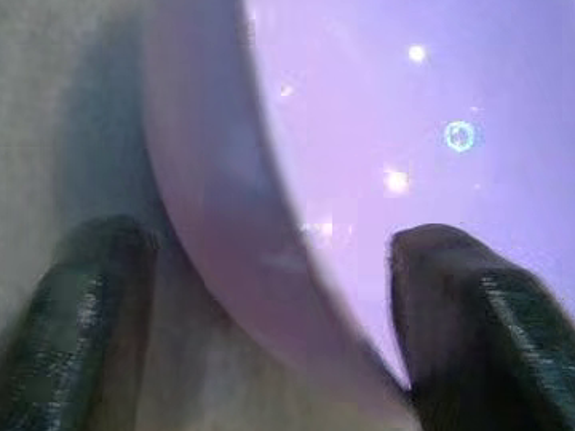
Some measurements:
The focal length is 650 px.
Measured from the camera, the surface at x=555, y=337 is 6.9 centimetres away.
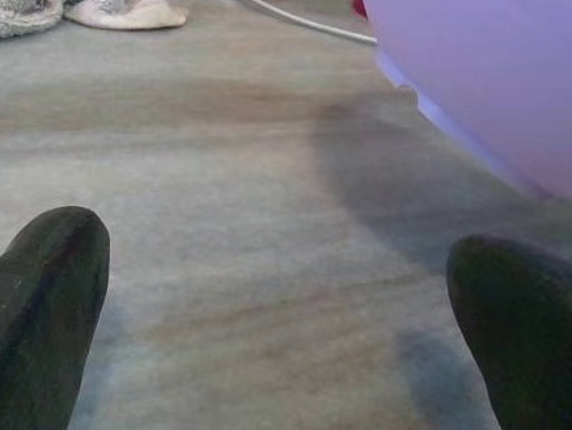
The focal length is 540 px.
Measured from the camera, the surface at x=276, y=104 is 22.3 centimetres away.
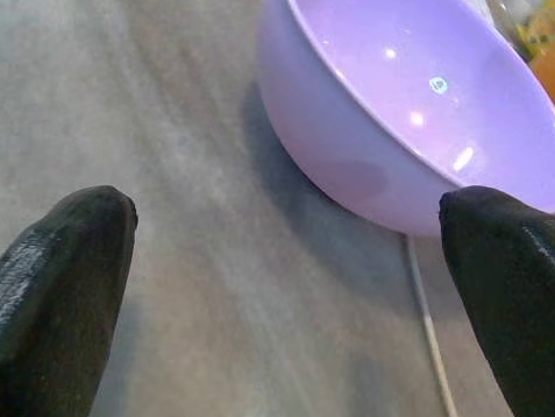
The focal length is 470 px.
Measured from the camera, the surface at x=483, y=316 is 8.6 centimetres away.
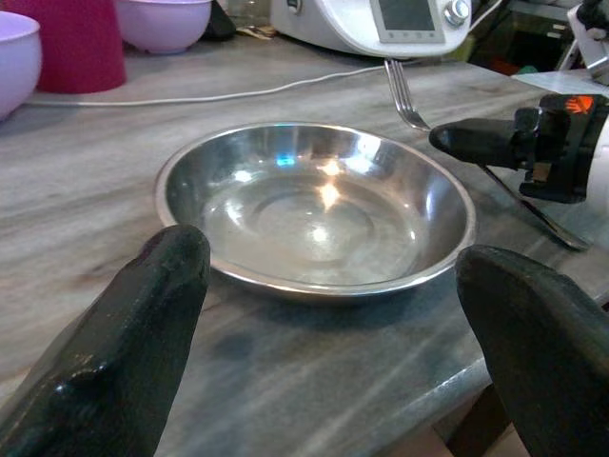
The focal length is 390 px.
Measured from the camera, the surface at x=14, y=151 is 26.2 centimetres away.
